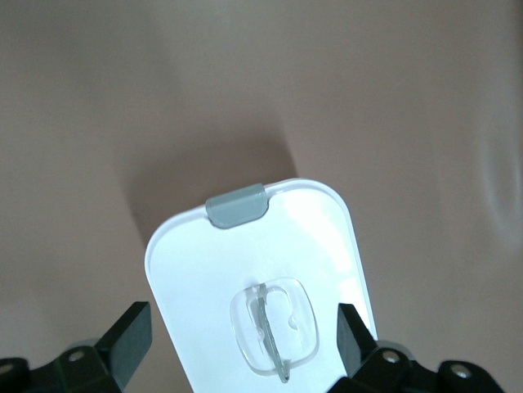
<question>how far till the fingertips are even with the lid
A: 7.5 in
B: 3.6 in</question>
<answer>A</answer>
